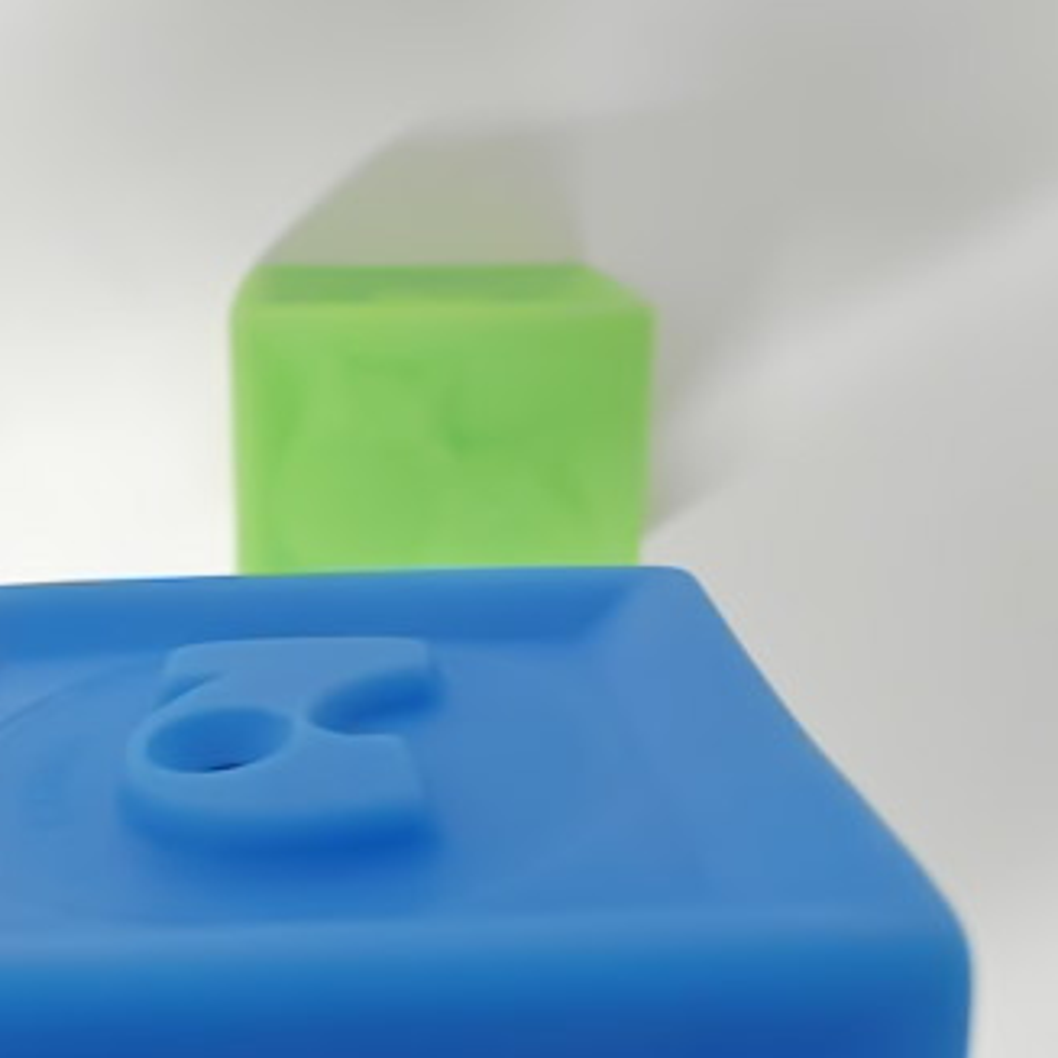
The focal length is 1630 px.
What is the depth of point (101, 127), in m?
0.25
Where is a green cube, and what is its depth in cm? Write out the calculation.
Position in the image: (431, 415)
Opposite edges: (234, 418), (648, 418)
Size in the image = 648 - 234 = 414 px
Physical size ~ 5.4 cm
Depth = focal length * physical size / size in the image = 1630 * 5.4 / 414 = 21.3 cm
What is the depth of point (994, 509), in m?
0.27
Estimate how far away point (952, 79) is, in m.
0.25
